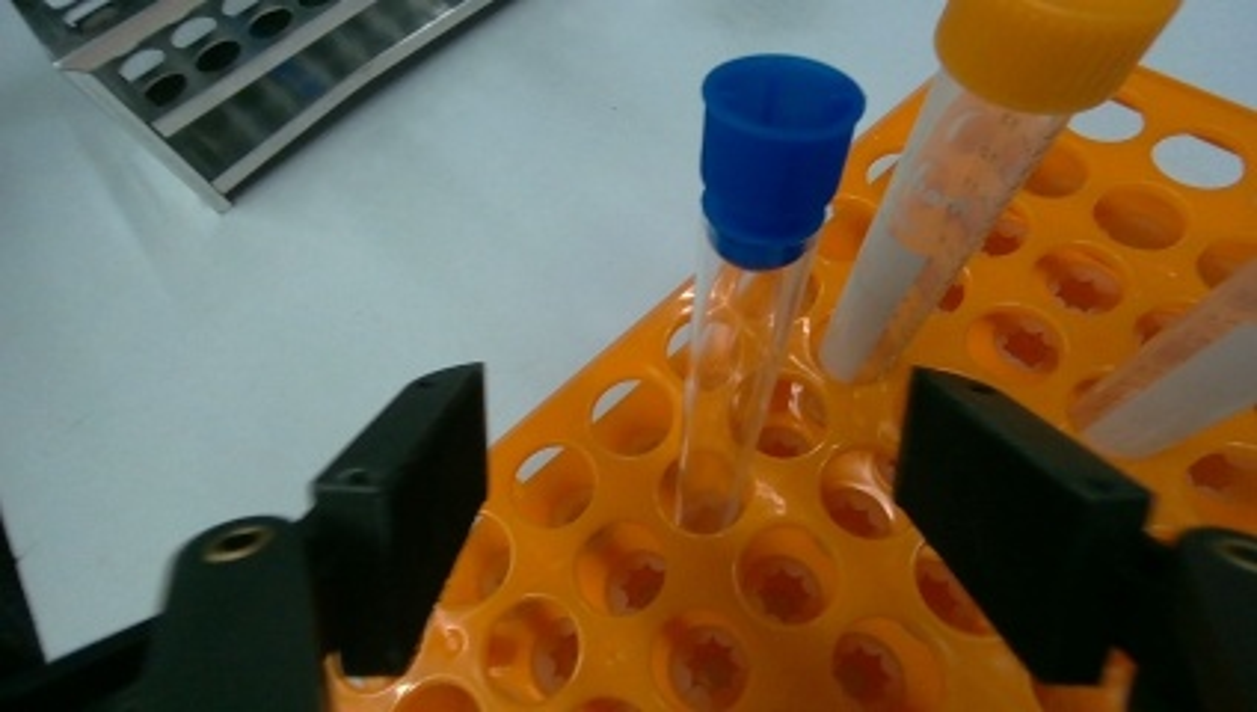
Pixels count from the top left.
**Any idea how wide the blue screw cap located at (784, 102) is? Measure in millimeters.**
14 millimeters

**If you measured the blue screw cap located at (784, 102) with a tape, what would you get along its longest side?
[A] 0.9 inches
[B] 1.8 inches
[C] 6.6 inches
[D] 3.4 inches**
A

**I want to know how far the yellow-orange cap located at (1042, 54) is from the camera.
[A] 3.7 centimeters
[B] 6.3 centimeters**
B

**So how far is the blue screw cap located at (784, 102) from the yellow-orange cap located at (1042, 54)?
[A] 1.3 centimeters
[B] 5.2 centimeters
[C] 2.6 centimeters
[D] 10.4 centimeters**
C

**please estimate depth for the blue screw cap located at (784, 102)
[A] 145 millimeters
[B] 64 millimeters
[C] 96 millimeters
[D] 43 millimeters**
B

